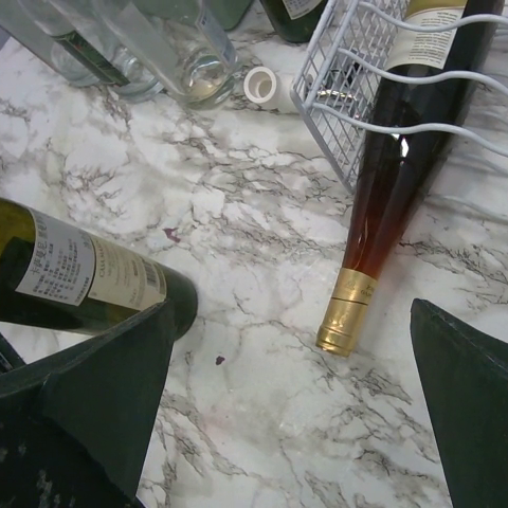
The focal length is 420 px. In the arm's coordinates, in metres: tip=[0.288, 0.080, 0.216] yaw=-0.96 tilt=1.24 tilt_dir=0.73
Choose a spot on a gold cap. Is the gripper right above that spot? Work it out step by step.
Gold cap: at (354, 288)
Going straight down, the gripper lands at: (381, 364)
Error right in the picture ≈ -0.009 m
Error up in the picture ≈ 0.050 m
Picture right, in the arm's axes = (cos(yaw), sin(yaw)) = (cos(-0.96), sin(-0.96)) = (0.574, -0.819)
Picture up, in the arm's axes = (-sin(yaw), cos(yaw)) = (0.819, 0.574)
Move = error right · picture right + error up · picture up = -0.009 · (0.574, -0.819) + 0.050 · (0.819, 0.574) = (0.036, 0.036) m
Goal = tip + move = (0.288, 0.080) + (0.036, 0.036) = (0.324, 0.116) m
Length of the move = √(0.036² + 0.036²) = 0.051 m
Lined up (within 0.02 m)? 0.051 ≥ 0.02, so no
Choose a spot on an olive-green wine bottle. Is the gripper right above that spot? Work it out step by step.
Olive-green wine bottle: at (295, 18)
Going straight down, the gripper lands at: (381, 364)
Error right in the picture ≈ -0.055 m
Error up in the picture ≈ 0.340 m
Picture right, in the arm's axes = (cos(yaw), sin(yaw)) = (cos(-0.96), sin(-0.96)) = (0.574, -0.819)
Picture up, in the arm's axes = (-sin(yaw), cos(yaw)) = (0.819, 0.574)
Move = error right · picture right + error up · picture up = -0.055 · (0.574, -0.819) + 0.340 · (0.819, 0.574) = (0.247, 0.240) m
Goal = tip + move = (0.288, 0.080) + (0.247, 0.240) = (0.535, 0.320) m
Length of the move = √(0.247² + 0.240²) = 0.344 m
Lined up (within 0.02 m)? 0.344 ≥ 0.02, so no
